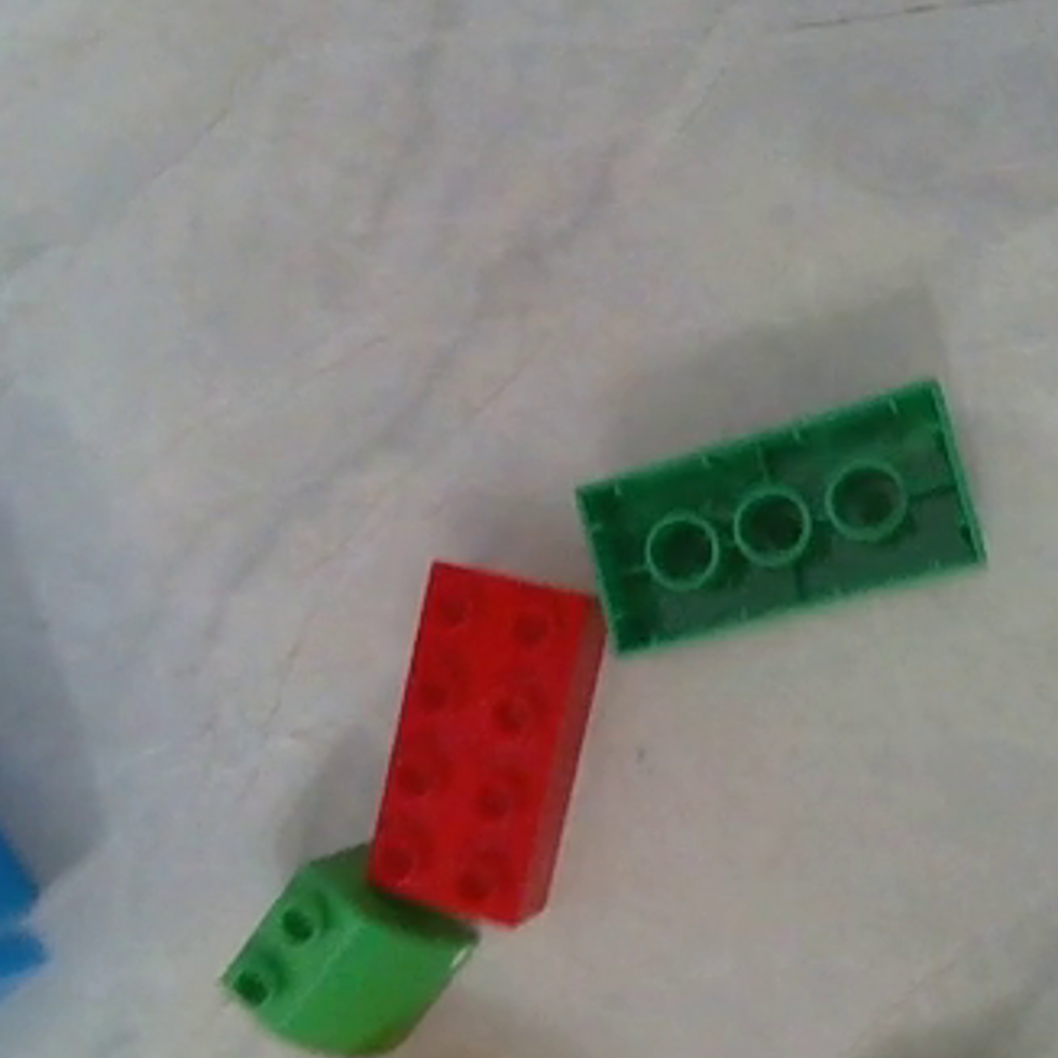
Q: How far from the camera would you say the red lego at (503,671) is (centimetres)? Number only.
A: 23.4
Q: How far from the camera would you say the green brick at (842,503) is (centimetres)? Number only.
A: 21.4
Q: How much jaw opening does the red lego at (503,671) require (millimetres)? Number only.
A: 33
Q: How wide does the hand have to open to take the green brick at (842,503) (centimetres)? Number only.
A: 3.0
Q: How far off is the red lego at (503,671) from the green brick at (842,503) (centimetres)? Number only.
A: 6.7
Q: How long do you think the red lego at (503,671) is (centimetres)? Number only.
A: 6.4
